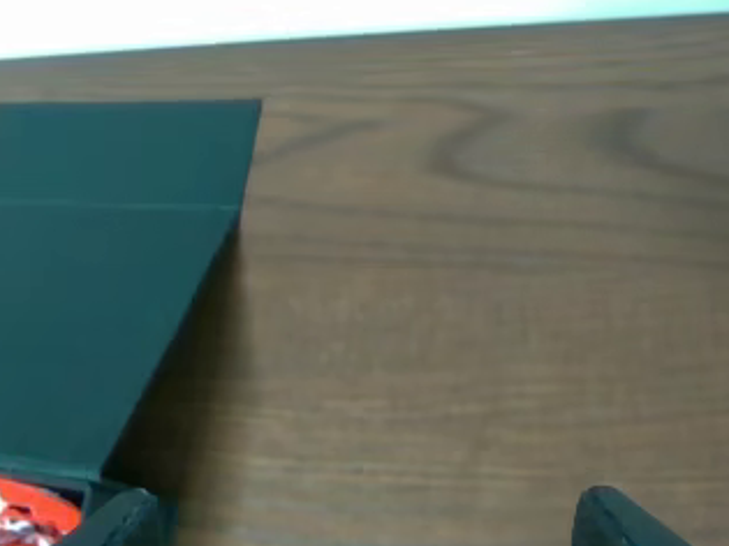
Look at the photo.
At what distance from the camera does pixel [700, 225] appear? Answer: Approximately 38.3 cm.
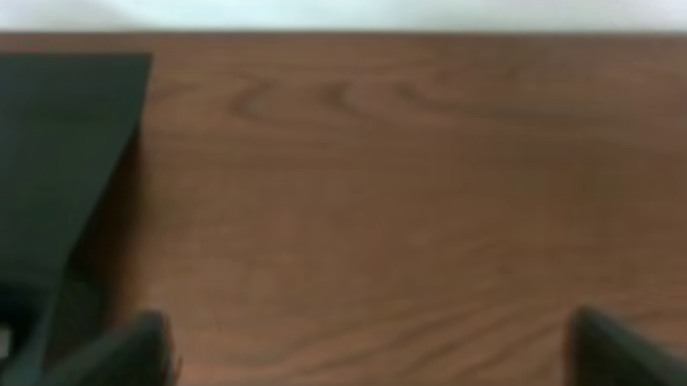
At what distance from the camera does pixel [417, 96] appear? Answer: Approximately 52.5 cm.
